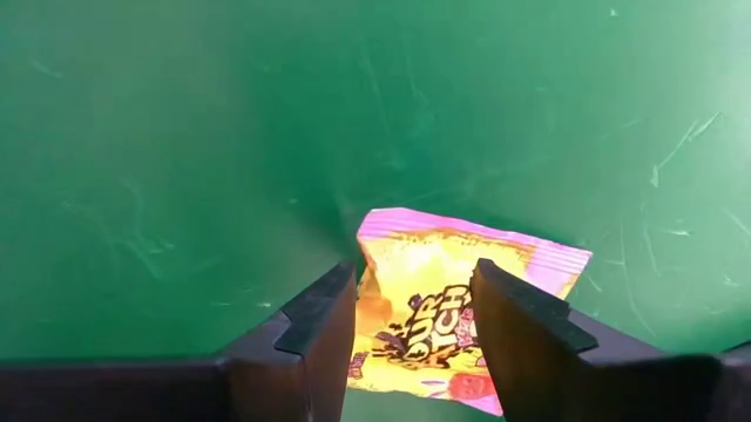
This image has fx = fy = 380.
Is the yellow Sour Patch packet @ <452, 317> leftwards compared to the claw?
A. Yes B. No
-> B.
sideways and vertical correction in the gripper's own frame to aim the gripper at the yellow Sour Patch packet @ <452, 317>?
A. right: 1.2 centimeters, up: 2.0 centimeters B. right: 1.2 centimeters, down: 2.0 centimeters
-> B.
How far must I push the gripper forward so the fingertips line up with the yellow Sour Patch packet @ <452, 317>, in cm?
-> 0.9 centimeters
